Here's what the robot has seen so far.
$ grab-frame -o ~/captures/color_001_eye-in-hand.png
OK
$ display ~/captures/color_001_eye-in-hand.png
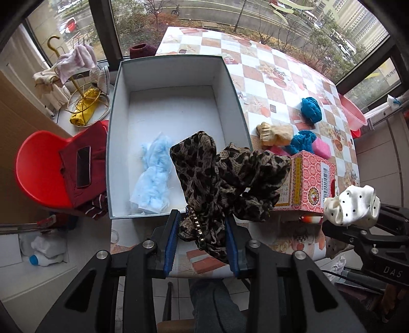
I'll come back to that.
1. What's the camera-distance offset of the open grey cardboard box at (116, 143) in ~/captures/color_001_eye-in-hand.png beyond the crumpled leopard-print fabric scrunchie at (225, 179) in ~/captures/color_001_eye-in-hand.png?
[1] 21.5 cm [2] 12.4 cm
[2] 12.4 cm
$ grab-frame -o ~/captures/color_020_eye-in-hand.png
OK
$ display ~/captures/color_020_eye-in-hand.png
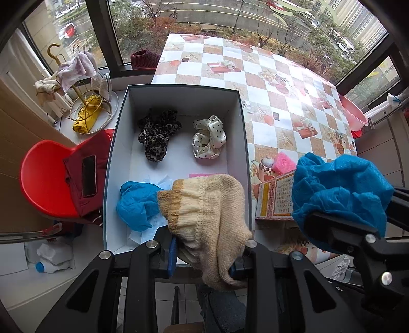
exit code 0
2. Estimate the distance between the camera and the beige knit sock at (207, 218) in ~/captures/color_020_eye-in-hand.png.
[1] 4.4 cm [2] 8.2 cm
[2] 8.2 cm
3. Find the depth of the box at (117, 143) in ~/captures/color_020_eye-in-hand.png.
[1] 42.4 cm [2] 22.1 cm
[2] 22.1 cm
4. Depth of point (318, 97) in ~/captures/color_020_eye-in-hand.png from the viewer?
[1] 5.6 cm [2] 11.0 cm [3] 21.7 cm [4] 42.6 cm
[4] 42.6 cm
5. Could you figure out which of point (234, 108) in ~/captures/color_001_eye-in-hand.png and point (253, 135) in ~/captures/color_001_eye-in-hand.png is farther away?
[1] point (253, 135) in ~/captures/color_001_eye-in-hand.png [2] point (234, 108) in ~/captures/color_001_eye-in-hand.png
[1] point (253, 135) in ~/captures/color_001_eye-in-hand.png
